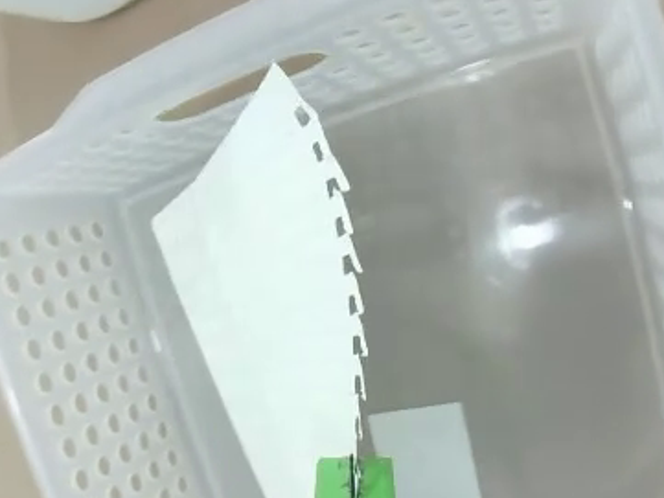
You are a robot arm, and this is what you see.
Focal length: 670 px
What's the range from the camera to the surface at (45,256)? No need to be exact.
9 inches
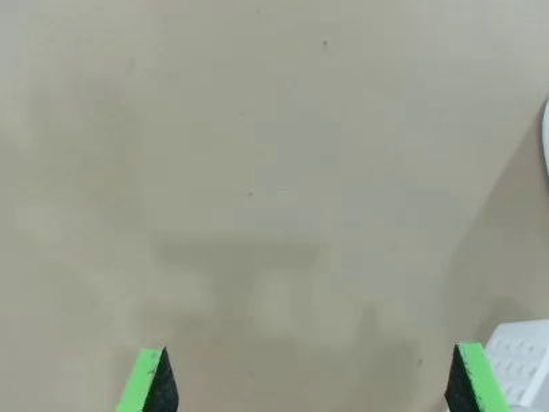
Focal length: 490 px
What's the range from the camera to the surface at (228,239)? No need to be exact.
10 inches
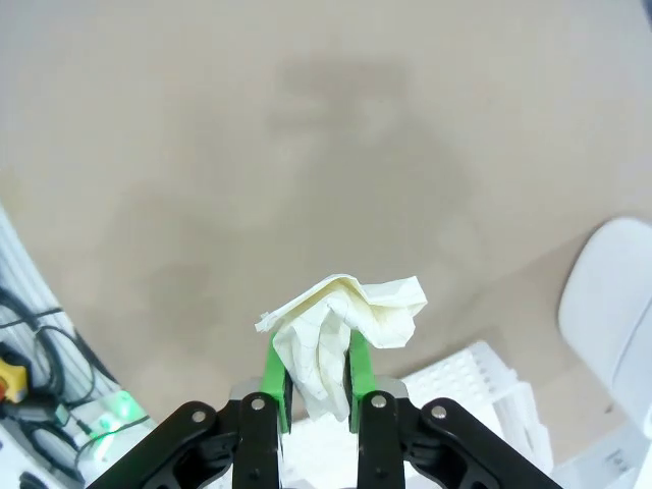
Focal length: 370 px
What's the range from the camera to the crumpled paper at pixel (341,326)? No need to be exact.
5 inches
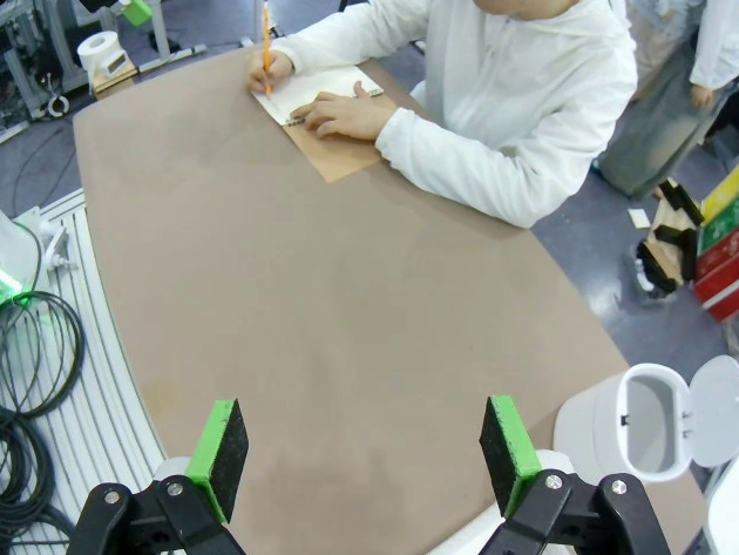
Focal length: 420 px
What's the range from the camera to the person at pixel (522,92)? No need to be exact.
24 inches
